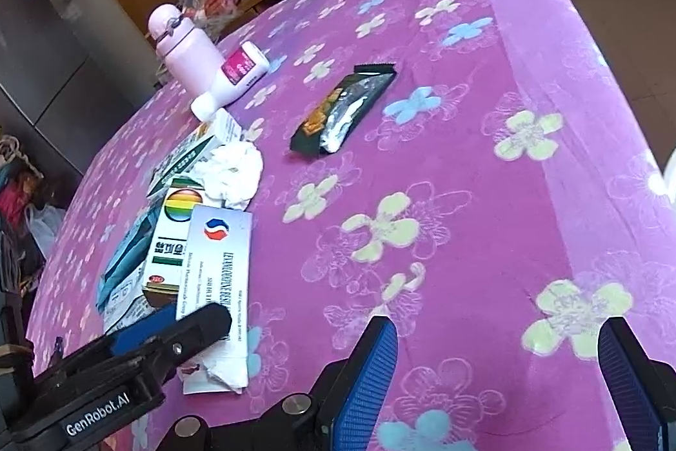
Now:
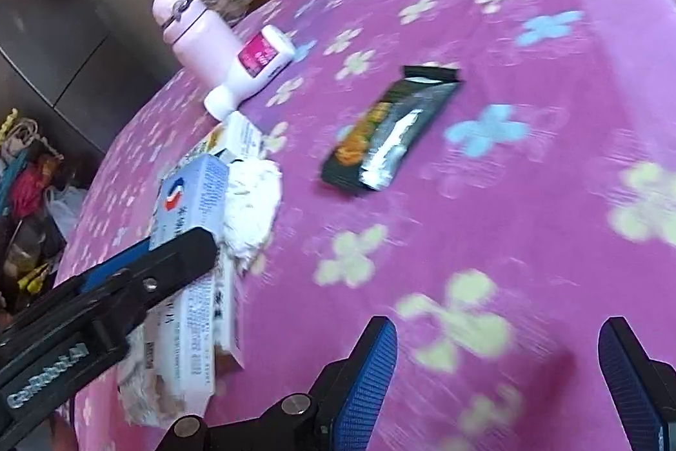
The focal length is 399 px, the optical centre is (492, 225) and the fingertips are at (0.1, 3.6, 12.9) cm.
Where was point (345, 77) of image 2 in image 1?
[311, 81]
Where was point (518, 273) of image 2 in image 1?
[428, 190]
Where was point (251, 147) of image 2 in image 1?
[234, 137]
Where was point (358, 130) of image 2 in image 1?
[319, 108]
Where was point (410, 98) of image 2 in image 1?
[358, 86]
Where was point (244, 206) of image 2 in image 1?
[230, 171]
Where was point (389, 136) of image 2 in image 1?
[343, 116]
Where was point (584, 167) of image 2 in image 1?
[479, 120]
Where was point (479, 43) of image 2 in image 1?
[414, 47]
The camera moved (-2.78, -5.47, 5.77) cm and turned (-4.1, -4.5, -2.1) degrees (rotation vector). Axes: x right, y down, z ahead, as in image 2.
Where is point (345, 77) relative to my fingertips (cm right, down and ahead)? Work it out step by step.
In image 1: (311, 81)
Lens distortion: too large to triangulate
Depth ~ 29.2 cm
Right of the camera ~ -11.9 cm
Down from the camera ~ -12.0 cm
Offset = (right, down, depth) - fingertips = (-11.9, -12.0, 29.2) - (0.1, 3.6, 12.9) = (-12.0, -15.6, 16.3) cm
Between the fingers? no
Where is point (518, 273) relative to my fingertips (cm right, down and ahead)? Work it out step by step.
In image 1: (428, 190)
Lens distortion: small
With the camera's turn undone = (428, 190) rotated by (4.1, 4.5, 2.1) degrees = (461, 160)
Parallax in y = 160 - 273 = -113 px
Pixels from centre = 160 - 225 = -65 px
Depth = (focal length * move down - pixels from centre * move ahead) / parallax = (399 * (-5.47) - (-65) * 5.77) / (-113) = (-2182.53 - (-375.05)) / (-113) = -1807.48 / (-113) = 16.0 cm
Right of the camera = (x - centre x) * depth / focal length = (518 - 492) * 16.0 / 399 = 1.0 cm
Down from the camera = (y - centre y) * depth / focal length = (273 - 225) * 16.0 / 399 = 1.9 cm
Offset = (right, down, depth) - fingertips = (1.0, 1.9, 16.0) - (0.1, 3.6, 12.9) = (0.9, -1.7, 3.1) cm
Between the fingers? no
